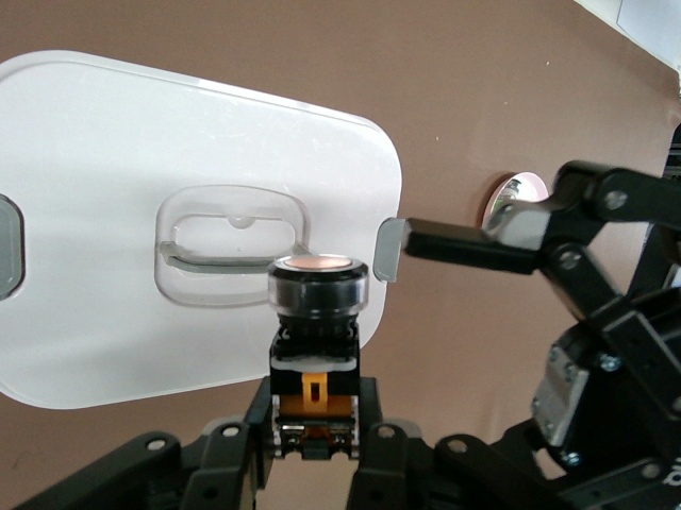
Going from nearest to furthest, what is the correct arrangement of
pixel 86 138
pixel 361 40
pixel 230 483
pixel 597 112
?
pixel 230 483 → pixel 86 138 → pixel 361 40 → pixel 597 112

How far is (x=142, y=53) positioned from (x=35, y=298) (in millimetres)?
258

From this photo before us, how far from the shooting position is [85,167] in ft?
0.852

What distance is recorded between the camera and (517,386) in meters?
0.941

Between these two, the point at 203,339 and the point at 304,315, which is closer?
the point at 304,315

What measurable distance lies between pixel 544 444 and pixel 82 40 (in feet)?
1.515

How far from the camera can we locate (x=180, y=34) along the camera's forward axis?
406mm

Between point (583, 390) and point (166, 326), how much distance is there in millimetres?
276

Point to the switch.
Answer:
(316, 299)

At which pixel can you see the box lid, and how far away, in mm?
(108,213), 273 mm

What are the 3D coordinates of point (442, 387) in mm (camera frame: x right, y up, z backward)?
(186, -243, -781)

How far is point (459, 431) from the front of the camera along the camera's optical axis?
2.788 feet

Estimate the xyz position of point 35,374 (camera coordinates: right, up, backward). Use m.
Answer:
(-0.203, -0.076, -0.270)

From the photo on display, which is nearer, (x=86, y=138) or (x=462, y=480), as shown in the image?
(x=462, y=480)

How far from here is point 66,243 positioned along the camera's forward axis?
26.3cm

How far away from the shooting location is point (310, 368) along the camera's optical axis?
0.404 ft

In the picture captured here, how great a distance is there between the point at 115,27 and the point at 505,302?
0.769 meters

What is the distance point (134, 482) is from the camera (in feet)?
0.320

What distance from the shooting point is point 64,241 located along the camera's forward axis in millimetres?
263
